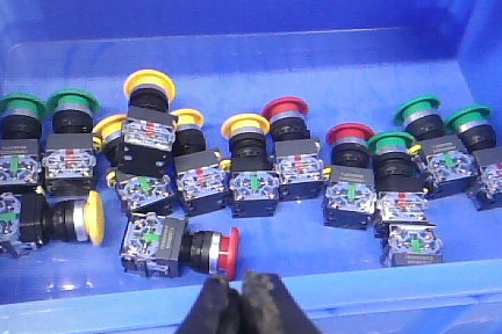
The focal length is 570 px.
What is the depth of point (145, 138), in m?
0.386
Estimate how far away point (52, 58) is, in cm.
49.1
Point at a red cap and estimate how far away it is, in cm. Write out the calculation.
Pixel: (345, 129)
Edges: (327, 135), (372, 130)
Size in the image = √((372 − 327)² + (135 − 130)²) = 45 px
Physical size ≈ 3.4 cm
Distance from the camera = focal length × physical size ÷ size in the image = 570 × 3.4 ÷ 45 = 43.1 cm
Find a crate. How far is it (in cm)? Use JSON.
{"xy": [358, 23], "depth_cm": 53.1}
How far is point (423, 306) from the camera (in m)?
0.252
